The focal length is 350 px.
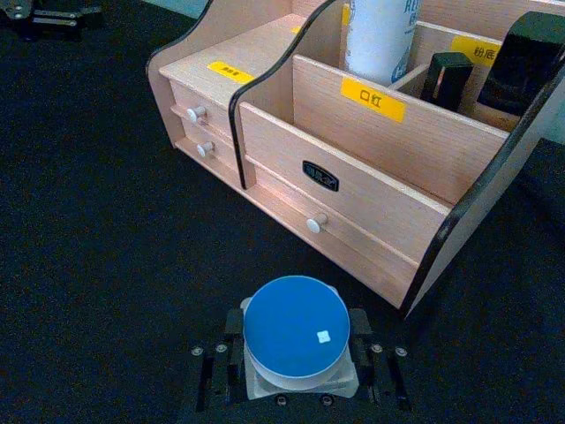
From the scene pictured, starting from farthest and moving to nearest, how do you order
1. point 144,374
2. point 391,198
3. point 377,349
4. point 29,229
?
point 29,229 > point 144,374 > point 391,198 > point 377,349

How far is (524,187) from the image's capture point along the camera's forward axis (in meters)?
0.297

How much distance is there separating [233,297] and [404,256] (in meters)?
0.118

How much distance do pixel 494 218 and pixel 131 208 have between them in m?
0.306

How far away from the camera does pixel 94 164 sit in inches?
13.82

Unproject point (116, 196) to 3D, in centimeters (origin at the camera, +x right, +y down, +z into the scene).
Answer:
(-15.1, -1.4, 31.9)

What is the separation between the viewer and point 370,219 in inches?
8.44

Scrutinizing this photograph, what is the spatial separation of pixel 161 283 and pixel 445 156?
21.3 centimetres

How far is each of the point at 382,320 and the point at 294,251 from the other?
0.081 metres

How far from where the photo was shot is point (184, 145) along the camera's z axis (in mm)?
354

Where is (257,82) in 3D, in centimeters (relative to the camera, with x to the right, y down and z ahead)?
(-1.7, -9.4, 25.2)

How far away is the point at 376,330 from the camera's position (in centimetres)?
22.3

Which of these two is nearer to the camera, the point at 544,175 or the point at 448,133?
the point at 448,133

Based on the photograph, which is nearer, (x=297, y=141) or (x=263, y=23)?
(x=297, y=141)

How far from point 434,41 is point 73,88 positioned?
44.5 cm

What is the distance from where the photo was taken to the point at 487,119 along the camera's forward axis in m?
0.205

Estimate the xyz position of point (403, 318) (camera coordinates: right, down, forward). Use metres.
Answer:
(0.080, 0.069, 0.223)

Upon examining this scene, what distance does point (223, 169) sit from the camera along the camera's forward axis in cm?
32.5

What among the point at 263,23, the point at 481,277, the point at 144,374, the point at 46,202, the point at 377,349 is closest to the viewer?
the point at 377,349

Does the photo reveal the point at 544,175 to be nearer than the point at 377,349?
No

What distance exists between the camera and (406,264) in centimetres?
21.7

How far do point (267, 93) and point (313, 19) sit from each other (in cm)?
6.5

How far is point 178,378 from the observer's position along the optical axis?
21.1cm
